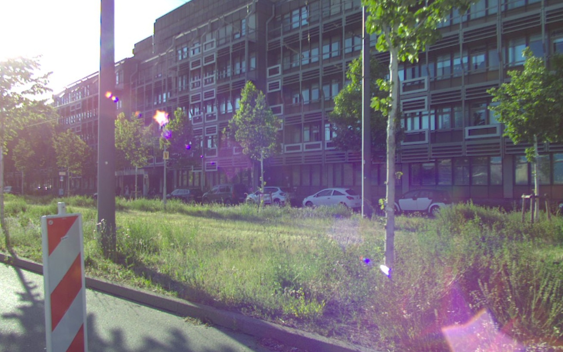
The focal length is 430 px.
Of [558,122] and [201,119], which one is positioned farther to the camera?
[201,119]

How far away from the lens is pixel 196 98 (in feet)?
165

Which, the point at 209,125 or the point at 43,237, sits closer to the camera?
the point at 43,237

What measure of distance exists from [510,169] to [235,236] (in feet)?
90.0

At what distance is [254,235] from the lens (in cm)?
1162

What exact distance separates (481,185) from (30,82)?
30844mm

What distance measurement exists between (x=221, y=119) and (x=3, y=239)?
40523 millimetres

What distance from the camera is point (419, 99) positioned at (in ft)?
120

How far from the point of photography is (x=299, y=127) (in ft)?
147

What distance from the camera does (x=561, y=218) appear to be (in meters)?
13.1

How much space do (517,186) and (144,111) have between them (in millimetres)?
49433

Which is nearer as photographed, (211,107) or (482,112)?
(482,112)

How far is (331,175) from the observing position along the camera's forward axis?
41934 millimetres

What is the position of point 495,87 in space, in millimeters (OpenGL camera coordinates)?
(14956, 6110, -32296)

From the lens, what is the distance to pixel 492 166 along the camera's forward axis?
3318cm

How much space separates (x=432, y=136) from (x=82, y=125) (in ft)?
196

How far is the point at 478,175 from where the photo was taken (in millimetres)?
33824

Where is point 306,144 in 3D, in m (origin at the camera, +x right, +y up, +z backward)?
(2.40, 2.99, -42.71)

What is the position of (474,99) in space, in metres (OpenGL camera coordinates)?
(14.15, 5.47, -33.69)

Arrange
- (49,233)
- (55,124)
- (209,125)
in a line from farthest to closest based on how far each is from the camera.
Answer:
(55,124) → (209,125) → (49,233)

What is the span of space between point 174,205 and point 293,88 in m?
25.6

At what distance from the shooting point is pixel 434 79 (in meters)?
35.8

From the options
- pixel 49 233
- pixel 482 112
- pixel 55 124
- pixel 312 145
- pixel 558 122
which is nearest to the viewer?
pixel 49 233
